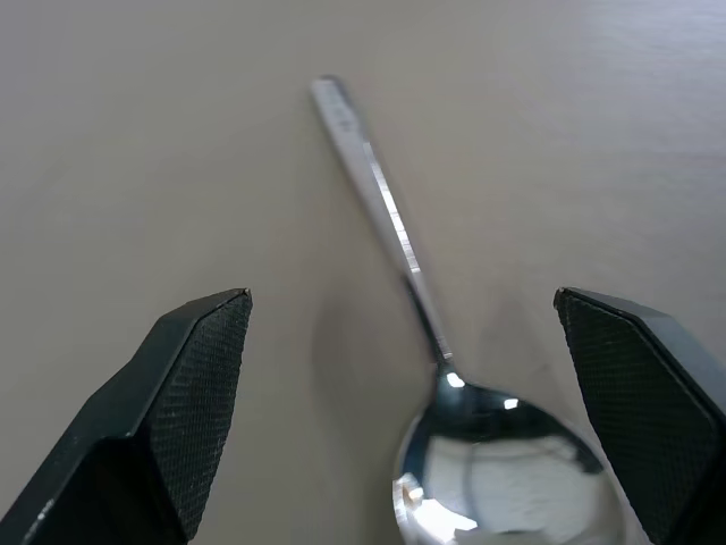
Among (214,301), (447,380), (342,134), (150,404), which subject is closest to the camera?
(150,404)

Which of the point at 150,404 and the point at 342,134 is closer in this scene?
the point at 150,404

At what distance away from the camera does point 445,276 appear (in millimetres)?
124

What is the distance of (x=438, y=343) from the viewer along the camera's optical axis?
116 millimetres

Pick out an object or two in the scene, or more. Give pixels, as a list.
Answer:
- slim shiny silver metal spoon (448, 427)

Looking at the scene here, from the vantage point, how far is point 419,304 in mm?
121

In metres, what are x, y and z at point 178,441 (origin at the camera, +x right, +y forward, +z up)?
(-0.028, 0.064, -0.025)

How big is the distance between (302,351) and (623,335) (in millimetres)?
74

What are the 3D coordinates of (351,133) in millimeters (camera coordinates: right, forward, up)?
(-5, 149, 46)

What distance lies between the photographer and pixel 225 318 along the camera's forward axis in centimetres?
8.5

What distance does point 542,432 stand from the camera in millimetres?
103

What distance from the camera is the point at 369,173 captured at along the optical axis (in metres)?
0.141

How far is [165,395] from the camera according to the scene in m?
0.061

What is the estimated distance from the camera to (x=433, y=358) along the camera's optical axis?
11.5 cm

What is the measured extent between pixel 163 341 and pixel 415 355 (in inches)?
2.59

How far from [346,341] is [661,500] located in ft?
0.242

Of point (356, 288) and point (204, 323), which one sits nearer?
point (204, 323)

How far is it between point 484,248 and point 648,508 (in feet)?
0.239
